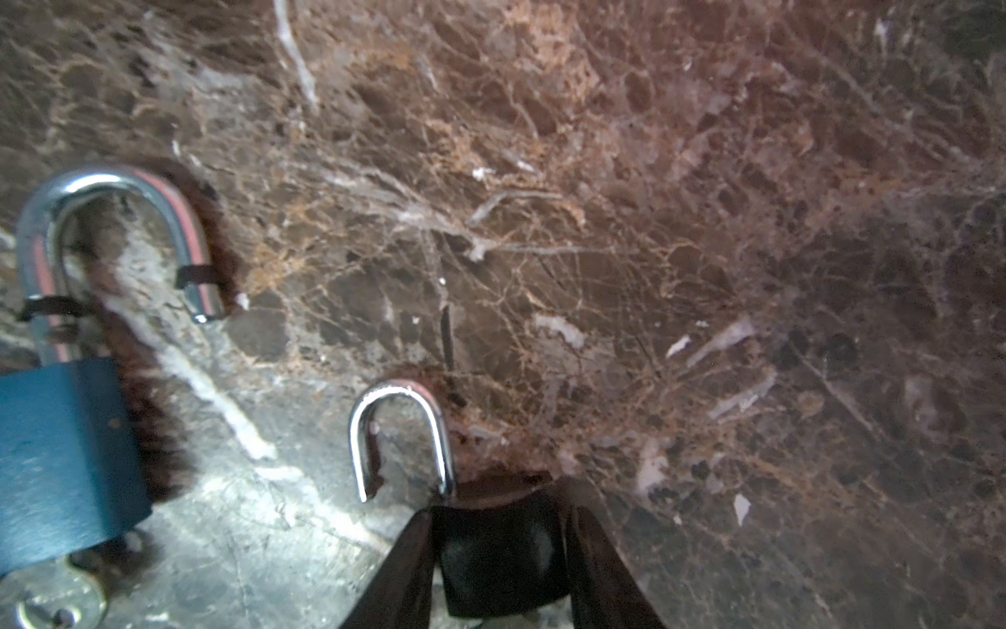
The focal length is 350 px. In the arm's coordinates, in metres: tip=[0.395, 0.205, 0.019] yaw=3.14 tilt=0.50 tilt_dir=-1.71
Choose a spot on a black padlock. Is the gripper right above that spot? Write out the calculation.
Black padlock: pixel (504, 531)
Spot straight below the gripper: (494, 527)
Gap right in the picture ≈ 0.002 m
Gap up in the picture ≈ 0.003 m
Picture right, in the arm's axes = (cos(yaw), sin(yaw)) = (cos(3.14), sin(3.14)) = (-1.000, 0.002)
Picture up, in the arm's axes = (-sin(yaw), cos(yaw)) = (-0.002, -1.000)
Move = gap right * picture right + gap up * picture up = 0.002 * (-1.000, 0.002) + 0.003 * (-0.002, -1.000) = (-0.002, -0.003) m
Goal = tip + move = (0.395, 0.205) + (-0.002, -0.003) = (0.393, 0.202) m
Length of the move = sqrt((-0.002)^2 + (-0.003)^2) = 0.004 m
Lined up (within 0.02 m)? 0.004 < 0.02, so yes
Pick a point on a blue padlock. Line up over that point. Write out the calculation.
Blue padlock: pixel (81, 494)
Spot straight below the gripper: (494, 527)
Gap right in the picture ≈ -0.090 m
Gap up in the picture ≈ 0.017 m
Picture right, in the arm's axes = (cos(yaw), sin(yaw)) = (cos(3.14), sin(3.14)) = (-1.000, 0.002)
Picture up, in the arm's axes = (-sin(yaw), cos(yaw)) = (-0.002, -1.000)
Move = gap right * picture right + gap up * picture up = -0.090 * (-1.000, 0.002) + 0.017 * (-0.002, -1.000) = (0.090, -0.017) m
Goal = tip + move = (0.395, 0.205) + (0.090, -0.017) = (0.485, 0.188) m
Length of the move = sqrt(0.090^2 + (-0.017)^2) = 0.092 m
Lined up before the move (within 0.02 m)? 0.092 >= 0.02, so no
